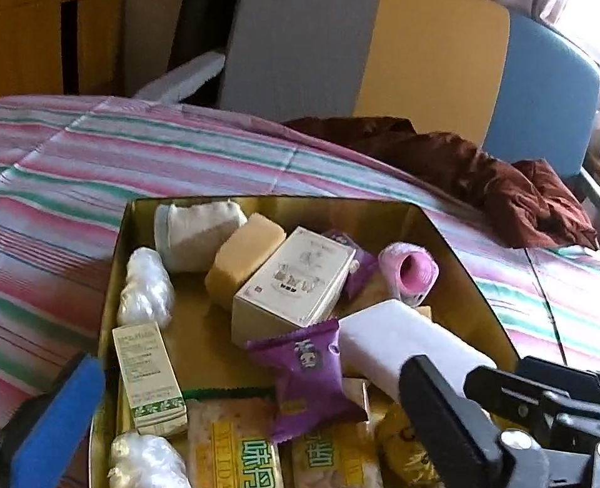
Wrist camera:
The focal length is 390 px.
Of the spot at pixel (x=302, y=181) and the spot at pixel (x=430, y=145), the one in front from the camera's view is the spot at pixel (x=302, y=181).
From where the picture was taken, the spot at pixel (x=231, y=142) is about 52 centimetres away.
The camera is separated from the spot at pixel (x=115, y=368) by 21 centimetres.
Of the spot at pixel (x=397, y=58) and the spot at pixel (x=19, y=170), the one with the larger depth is the spot at pixel (x=397, y=58).
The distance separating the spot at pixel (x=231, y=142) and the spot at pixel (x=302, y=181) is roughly 13 centimetres.
